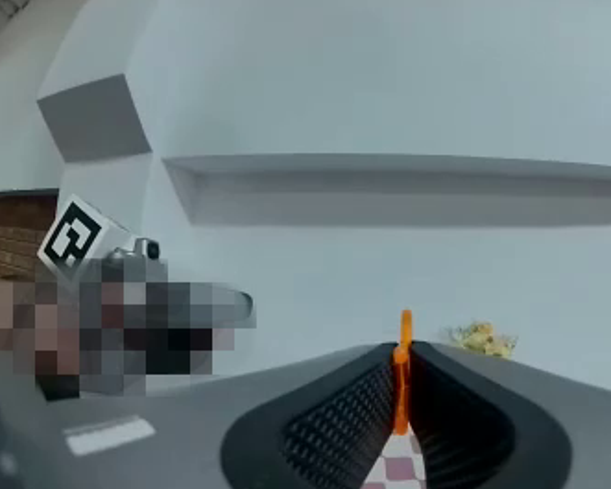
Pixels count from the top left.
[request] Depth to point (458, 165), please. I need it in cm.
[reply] 60.3 centimeters, roughly.
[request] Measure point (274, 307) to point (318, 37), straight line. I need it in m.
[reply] 0.739 meters
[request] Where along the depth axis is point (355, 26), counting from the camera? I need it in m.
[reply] Close to 0.623 meters.
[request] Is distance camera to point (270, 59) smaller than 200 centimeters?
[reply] yes
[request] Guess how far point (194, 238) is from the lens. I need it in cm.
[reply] About 88.6 centimeters from the camera.
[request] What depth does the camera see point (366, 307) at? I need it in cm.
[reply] Close to 73.7 centimeters.
